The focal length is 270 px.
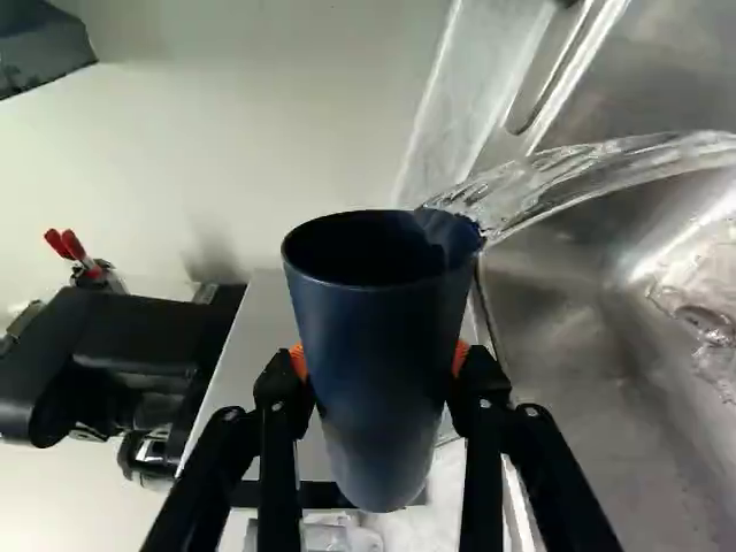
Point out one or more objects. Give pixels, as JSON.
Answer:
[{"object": "dark blue cup", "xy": [375, 369]}]

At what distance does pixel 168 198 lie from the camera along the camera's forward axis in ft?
1.647

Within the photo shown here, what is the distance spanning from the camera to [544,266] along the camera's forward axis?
0.351 meters

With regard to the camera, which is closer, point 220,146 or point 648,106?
point 648,106

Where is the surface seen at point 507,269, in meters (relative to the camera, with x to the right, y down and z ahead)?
(0.162, -0.021, 0.344)

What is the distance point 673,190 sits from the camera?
282 millimetres

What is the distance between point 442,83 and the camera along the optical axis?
346mm

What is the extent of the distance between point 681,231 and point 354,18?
44.3 centimetres

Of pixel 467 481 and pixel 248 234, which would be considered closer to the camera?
pixel 467 481

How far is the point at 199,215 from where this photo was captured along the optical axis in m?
0.530

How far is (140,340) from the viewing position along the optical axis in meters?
0.434

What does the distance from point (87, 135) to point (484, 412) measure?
2.143 ft

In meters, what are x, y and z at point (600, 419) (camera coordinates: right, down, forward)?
(0.212, 0.127, 0.258)

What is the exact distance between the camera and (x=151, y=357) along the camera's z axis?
42.4cm

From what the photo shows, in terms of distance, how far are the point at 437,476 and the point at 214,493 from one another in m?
0.350

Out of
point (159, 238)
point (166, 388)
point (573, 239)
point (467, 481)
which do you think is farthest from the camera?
point (159, 238)

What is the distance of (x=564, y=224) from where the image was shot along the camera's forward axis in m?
0.331

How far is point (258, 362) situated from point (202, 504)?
365mm
